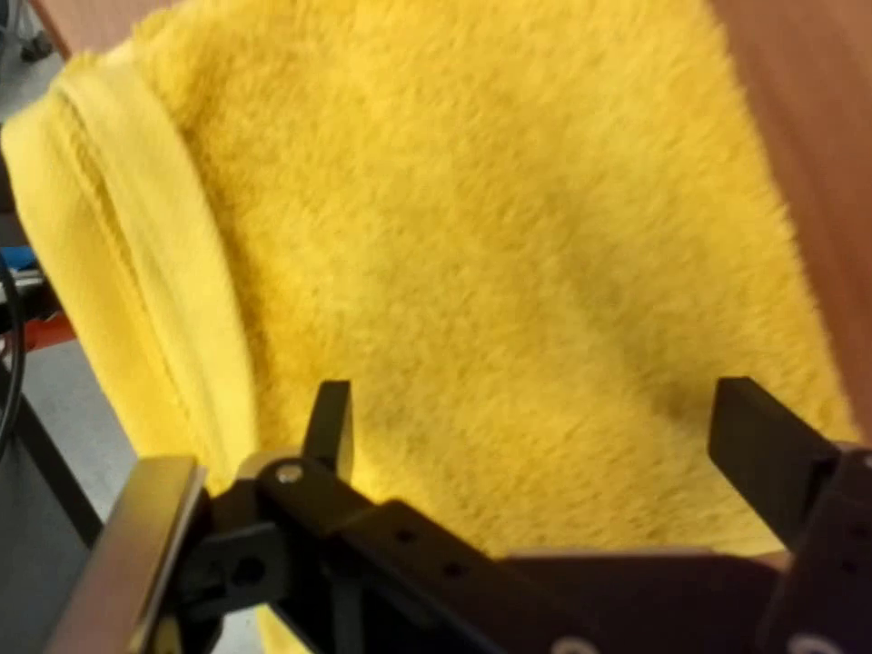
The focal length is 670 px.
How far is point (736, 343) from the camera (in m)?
0.177
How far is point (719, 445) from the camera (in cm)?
15.9
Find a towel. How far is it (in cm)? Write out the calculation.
Location: (475, 227)
Opposite edges: (50, 277), (806, 277)
Size in pixels = 806 − 50 = 756 px
True size ≈ 19.4 cm
Depth = focal length × true size ÷ size in pixels = 670 × 19.4 ÷ 756 = 17.2 cm
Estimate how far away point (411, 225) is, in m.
0.178
